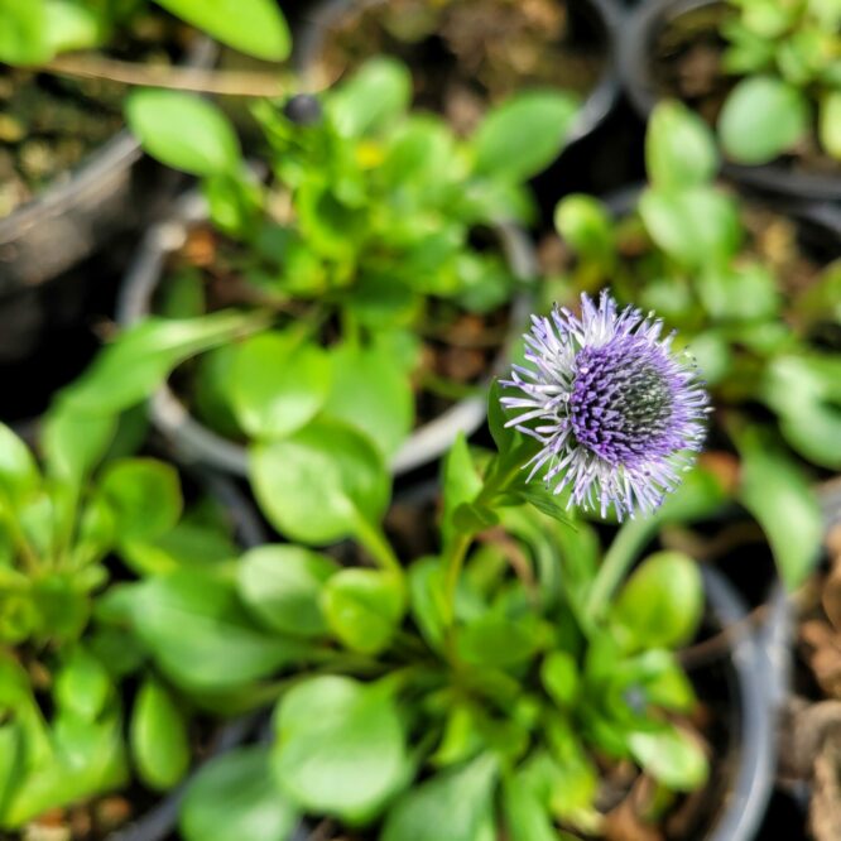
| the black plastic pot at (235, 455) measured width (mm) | 68 |
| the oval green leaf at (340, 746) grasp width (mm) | 22 |
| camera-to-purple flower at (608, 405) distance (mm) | 167 |
